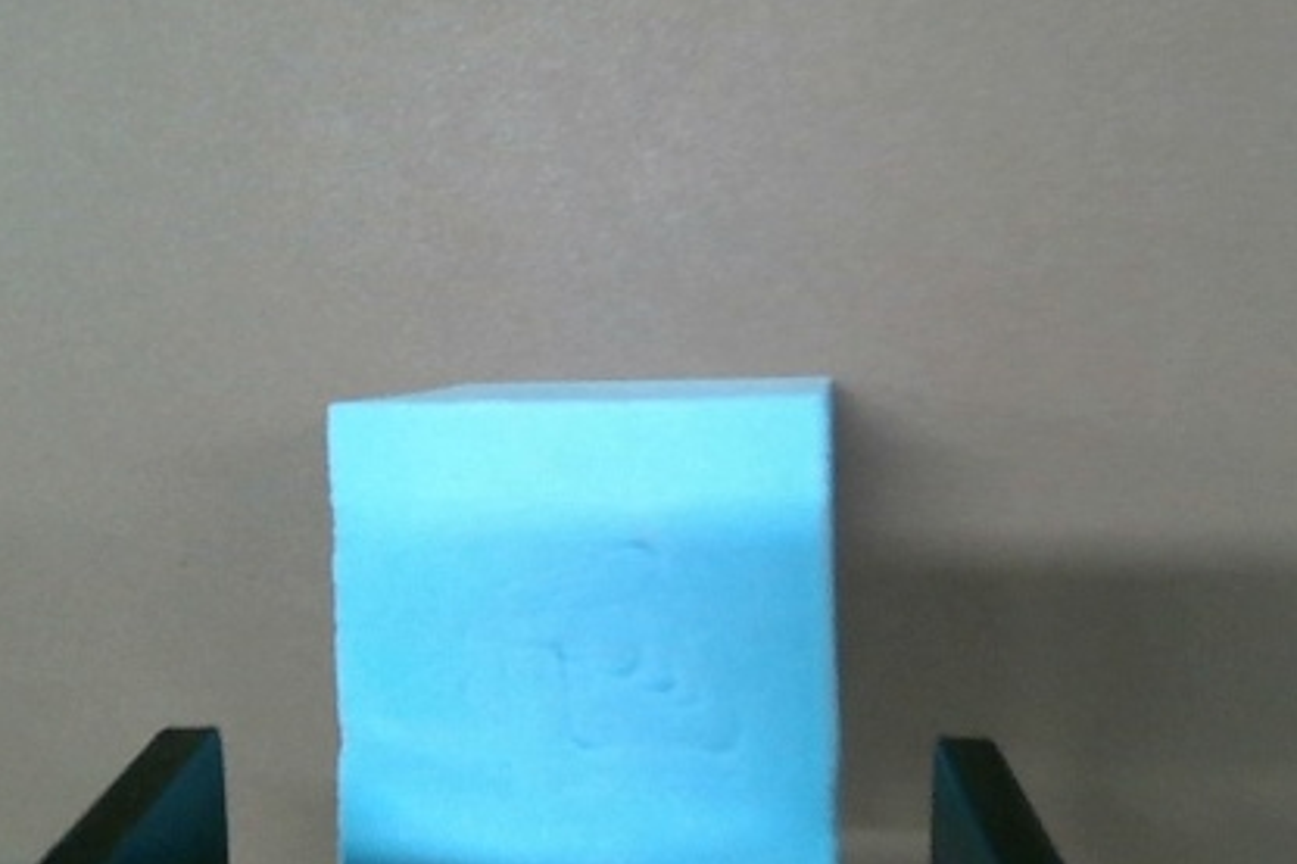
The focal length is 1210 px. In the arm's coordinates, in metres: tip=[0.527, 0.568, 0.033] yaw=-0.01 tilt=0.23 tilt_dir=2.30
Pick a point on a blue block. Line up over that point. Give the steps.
Blue block: at (584, 637)
Spot straight below the gripper: (589, 762)
Gap right in the picture: about 0.004 m
Gap up in the picture: about 0.021 m
Picture right, in the arm's axes = (cos(yaw), sin(yaw)) = (cos(-0.01), sin(-0.01)) = (1.000, -0.010)
Picture up, in the arm's axes = (-sin(yaw), cos(yaw)) = (0.010, 1.000)
Move = gap right * picture right + gap up * picture up = 0.004 * (1.000, -0.010) + 0.021 * (0.010, 1.000) = (0.004, 0.021) m
New position = tip + move = (0.527, 0.568) + (0.004, 0.021) = (0.531, 0.589) m
Length of the move = sqrt(0.004^2 + 0.021^2) = 0.021 m
Lined up already (within 0.02 m)? 0.021 >= 0.02, so no
